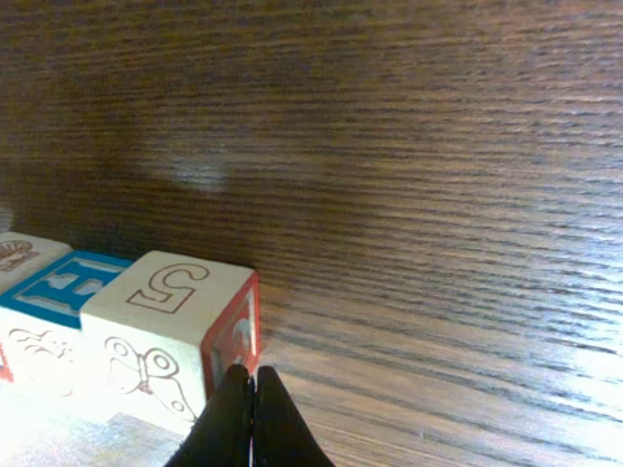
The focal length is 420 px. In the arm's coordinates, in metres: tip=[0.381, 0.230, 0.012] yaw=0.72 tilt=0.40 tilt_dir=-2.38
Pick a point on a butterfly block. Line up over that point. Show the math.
Butterfly block: pixel (170, 318)
Spot straight below the gripper: (278, 334)
Offset right in the picture ≈ -0.016 m
Offset up in the picture ≈ 0.018 m
Picture right, in the arm's axes = (cos(yaw), sin(yaw)) = (cos(0.72), sin(0.72)) = (0.752, 0.659)
Picture up, in the arm's axes = (-sin(yaw), cos(yaw)) = (-0.659, 0.752)
Move = offset right · picture right + offset up · picture up = -0.016 · (0.752, 0.659) + 0.018 · (-0.659, 0.752) = (-0.024, 0.003) m
Goal = tip + move = (0.381, 0.230) + (-0.024, 0.003) = (0.357, 0.233) m
Distance to move = √((-0.024)² + 0.003²) = 0.024 m
Lined up to begin with (within 0.02 m)? 0.024 ≥ 0.02, so no
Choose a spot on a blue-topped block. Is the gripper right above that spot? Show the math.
Blue-topped block: pixel (49, 296)
Spot straight below the gripper: (278, 334)
Offset right in the picture ≈ -0.053 m
Offset up in the picture ≈ 0.012 m
Picture right, in the arm's axes = (cos(yaw), sin(yaw)) = (cos(0.72), sin(0.72)) = (0.752, 0.659)
Picture up, in the arm's axes = (-sin(yaw), cos(yaw)) = (-0.659, 0.752)
Move = offset right · picture right + offset up · picture up = -0.053 · (0.752, 0.659) + 0.012 · (-0.659, 0.752) = (-0.048, -0.026) m
Goal = tip + move = (0.381, 0.230) + (-0.048, -0.026) = (0.333, 0.204) m
Distance to move = √((-0.048)² + (-0.026)²) = 0.055 m
Lined up (within 0.02 m)? 0.055 ≥ 0.02, so no
